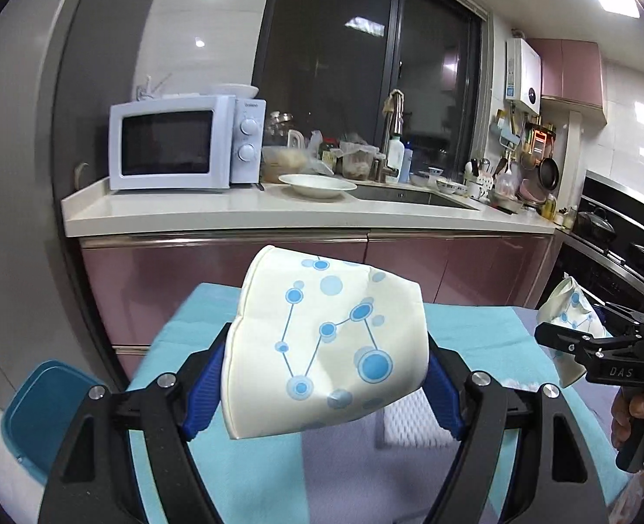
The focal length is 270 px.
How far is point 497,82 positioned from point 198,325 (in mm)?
2106

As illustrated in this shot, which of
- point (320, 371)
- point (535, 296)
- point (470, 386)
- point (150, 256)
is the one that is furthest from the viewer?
point (535, 296)

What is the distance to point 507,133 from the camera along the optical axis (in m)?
1.36

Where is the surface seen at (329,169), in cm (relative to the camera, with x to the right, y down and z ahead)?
(3.4, -39.7, 110.1)

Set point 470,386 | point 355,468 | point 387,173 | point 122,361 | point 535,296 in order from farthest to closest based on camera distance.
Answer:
point 535,296, point 387,173, point 122,361, point 355,468, point 470,386

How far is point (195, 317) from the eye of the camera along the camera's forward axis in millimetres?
341

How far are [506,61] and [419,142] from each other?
107.6 cm

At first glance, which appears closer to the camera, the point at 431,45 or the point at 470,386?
the point at 470,386

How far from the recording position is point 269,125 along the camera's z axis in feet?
3.01

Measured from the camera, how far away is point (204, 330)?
32.2 centimetres

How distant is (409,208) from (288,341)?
28.71 inches

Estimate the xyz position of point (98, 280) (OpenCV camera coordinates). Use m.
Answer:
(-0.502, 0.045, 0.446)

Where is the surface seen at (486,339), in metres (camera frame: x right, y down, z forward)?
(0.271, 0.129, 0.369)

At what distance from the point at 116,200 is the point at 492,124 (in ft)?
6.64

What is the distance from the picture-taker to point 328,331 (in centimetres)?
10.0

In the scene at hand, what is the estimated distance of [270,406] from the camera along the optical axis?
3.20 inches

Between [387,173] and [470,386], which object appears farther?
[387,173]

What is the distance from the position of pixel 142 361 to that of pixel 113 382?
55.9 centimetres

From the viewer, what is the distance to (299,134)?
0.92 m

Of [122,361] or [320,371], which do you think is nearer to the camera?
[320,371]

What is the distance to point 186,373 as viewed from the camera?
7.6 centimetres

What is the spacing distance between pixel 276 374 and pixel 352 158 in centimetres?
107.4

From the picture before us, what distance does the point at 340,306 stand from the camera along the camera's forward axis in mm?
106
